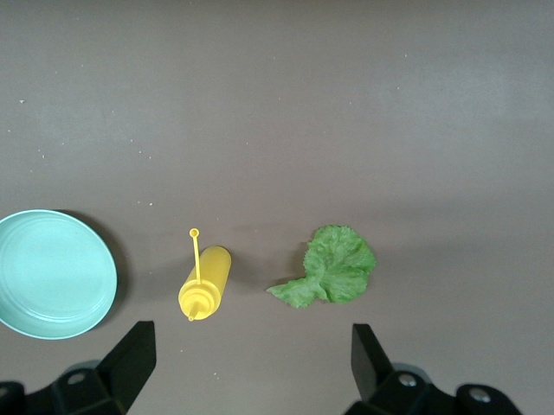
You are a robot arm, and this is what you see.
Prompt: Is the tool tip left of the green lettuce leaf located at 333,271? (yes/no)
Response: yes

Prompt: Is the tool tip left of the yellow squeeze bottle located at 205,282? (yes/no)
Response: no

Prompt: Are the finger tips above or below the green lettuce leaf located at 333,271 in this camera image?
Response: below

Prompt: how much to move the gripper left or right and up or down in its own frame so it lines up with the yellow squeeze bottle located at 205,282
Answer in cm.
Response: left: 7.1 centimetres, down: 4.8 centimetres

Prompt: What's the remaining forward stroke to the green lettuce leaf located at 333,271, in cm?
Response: 34.3 centimetres

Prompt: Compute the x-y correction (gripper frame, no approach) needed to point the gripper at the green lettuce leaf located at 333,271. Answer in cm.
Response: right: 9.8 centimetres, down: 7.6 centimetres

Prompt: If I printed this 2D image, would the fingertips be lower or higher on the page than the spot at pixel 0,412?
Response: higher

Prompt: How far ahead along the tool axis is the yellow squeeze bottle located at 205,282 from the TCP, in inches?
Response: 8.4 inches

